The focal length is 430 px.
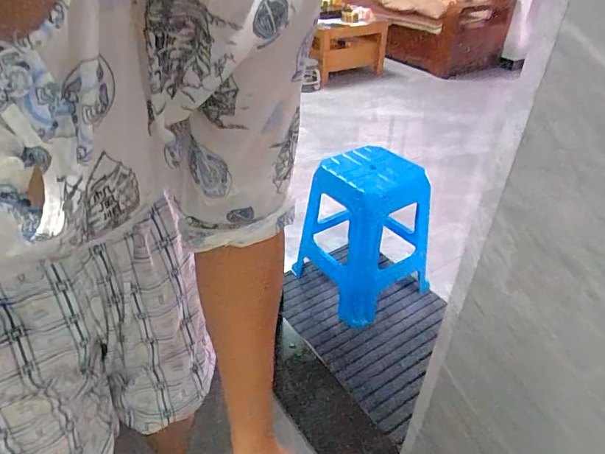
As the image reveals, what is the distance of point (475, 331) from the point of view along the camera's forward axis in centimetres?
47.5

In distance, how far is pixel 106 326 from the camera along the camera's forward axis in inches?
22.72

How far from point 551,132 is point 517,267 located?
13.1cm

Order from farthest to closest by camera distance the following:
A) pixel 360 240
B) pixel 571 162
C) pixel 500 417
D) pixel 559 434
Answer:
pixel 360 240, pixel 500 417, pixel 559 434, pixel 571 162

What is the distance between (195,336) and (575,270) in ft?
1.71

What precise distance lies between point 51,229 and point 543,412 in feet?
1.57

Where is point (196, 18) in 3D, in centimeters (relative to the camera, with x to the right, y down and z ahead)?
(-5.9, -11.5, 23.7)

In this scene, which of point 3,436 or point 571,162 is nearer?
point 571,162

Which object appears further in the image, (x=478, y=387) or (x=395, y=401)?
(x=395, y=401)

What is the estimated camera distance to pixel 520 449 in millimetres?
481

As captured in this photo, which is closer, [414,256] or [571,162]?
[571,162]

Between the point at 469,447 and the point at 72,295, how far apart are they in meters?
0.53

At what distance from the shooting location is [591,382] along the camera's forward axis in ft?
1.28

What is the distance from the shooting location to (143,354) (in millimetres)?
625

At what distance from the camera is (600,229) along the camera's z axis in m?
0.34

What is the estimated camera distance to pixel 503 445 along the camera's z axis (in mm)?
503

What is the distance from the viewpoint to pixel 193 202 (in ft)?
1.25

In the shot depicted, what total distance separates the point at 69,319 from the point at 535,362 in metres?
0.52

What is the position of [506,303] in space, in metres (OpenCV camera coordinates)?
(0.206, 0.077, 0.433)

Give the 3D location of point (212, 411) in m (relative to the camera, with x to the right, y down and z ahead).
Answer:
(-0.216, 0.443, 1.028)

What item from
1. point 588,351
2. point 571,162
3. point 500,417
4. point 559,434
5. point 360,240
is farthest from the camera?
point 360,240

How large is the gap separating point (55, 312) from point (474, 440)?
538mm

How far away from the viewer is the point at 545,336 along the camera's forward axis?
0.41 metres
